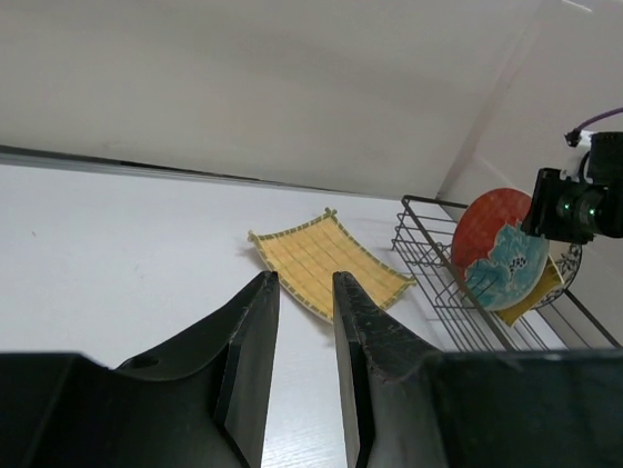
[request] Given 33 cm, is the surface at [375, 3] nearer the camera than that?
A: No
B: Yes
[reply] A: No
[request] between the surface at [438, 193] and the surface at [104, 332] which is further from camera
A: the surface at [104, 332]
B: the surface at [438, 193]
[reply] B: the surface at [438, 193]
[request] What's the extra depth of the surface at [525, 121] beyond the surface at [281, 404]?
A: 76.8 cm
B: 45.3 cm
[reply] B: 45.3 cm
